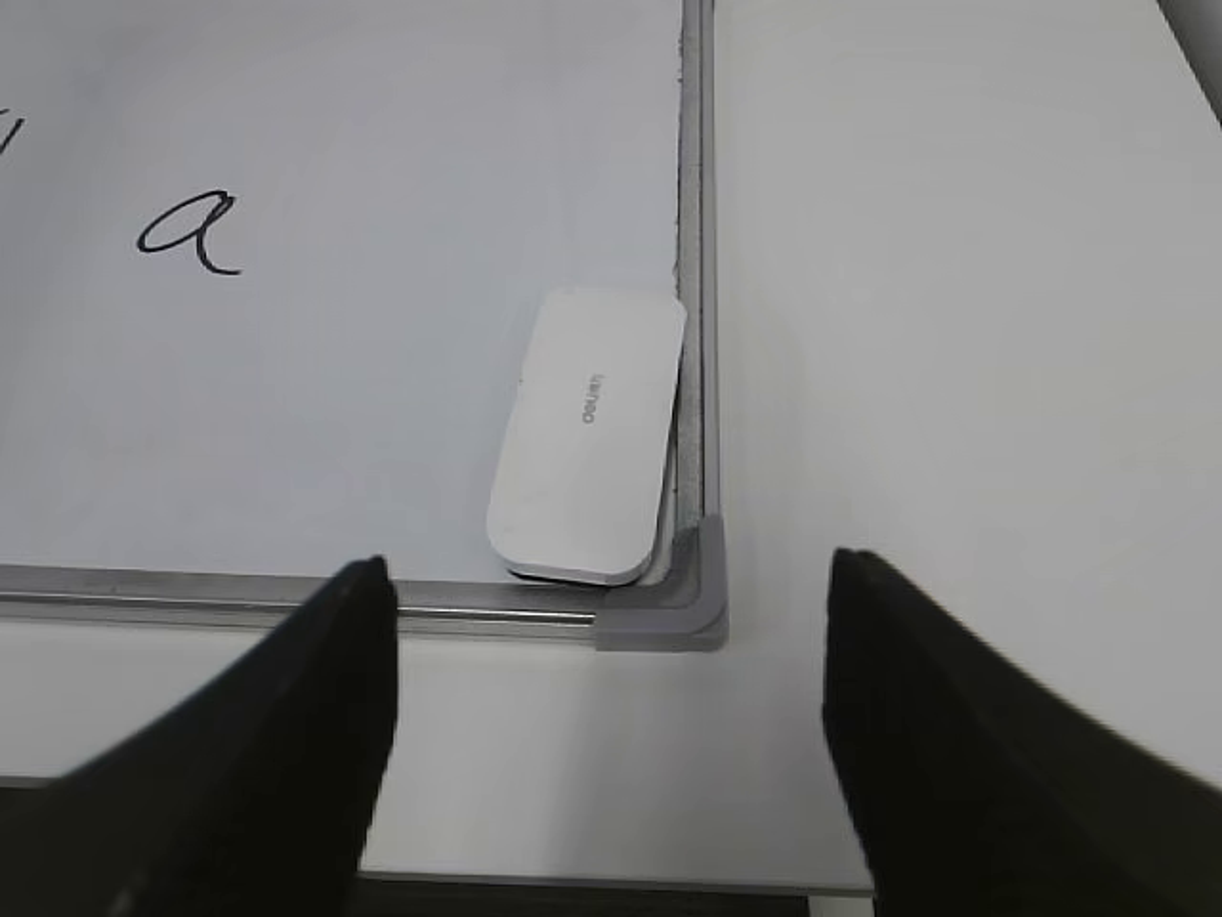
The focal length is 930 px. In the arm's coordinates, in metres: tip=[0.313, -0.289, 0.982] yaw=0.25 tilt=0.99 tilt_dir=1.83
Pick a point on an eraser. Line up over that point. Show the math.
Eraser: at (587, 432)
Where the gripper would land: (605, 857)
Error right in the image ~ -0.006 m
Error up in the image ~ 0.147 m
Image right, in the arm's axes = (cos(yaw), sin(yaw)) = (cos(0.25), sin(0.25)) = (0.969, 0.247)
Image up, in the arm's axes = (-sin(yaw), cos(yaw)) = (-0.247, 0.969)
Move = error right * image right + error up * image up = -0.006 * (0.969, 0.247) + 0.147 * (-0.247, 0.969) = (-0.042, 0.141) m
New position = tip + move = (0.313, -0.289) + (-0.042, 0.141) = (0.271, -0.148) m
Length of the move = sqrt((-0.042)**2 + 0.141**2) = 0.147 m
Lined up to begin with (within 0.02 m)? 0.147 >= 0.02, so no
